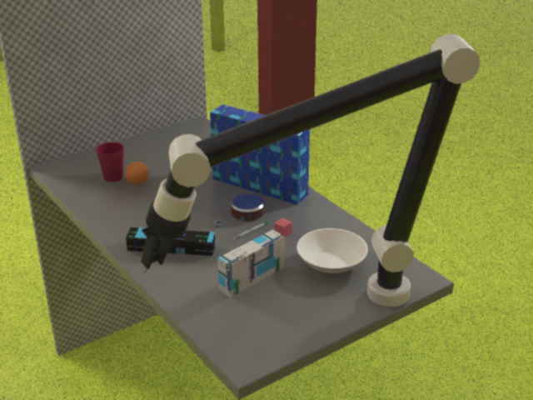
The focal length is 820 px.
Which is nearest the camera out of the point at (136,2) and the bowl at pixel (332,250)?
The bowl at pixel (332,250)
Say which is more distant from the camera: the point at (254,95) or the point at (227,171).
The point at (254,95)
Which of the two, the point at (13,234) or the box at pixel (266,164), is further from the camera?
The point at (13,234)
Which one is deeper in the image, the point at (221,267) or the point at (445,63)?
The point at (221,267)
